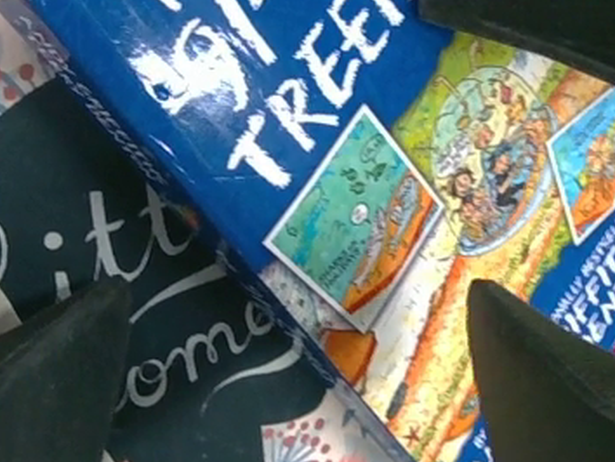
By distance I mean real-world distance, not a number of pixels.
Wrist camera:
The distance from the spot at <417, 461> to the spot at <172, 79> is twelve centimetres.
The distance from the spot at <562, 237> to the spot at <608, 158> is three centimetres.
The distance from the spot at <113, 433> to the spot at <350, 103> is ten centimetres.
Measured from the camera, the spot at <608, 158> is twenty-one centimetres away.
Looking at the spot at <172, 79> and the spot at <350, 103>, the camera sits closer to the spot at <172, 79>.
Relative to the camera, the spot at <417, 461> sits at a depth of eighteen centimetres.
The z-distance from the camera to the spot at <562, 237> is twenty centimetres.
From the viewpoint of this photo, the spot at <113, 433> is seventeen centimetres away.
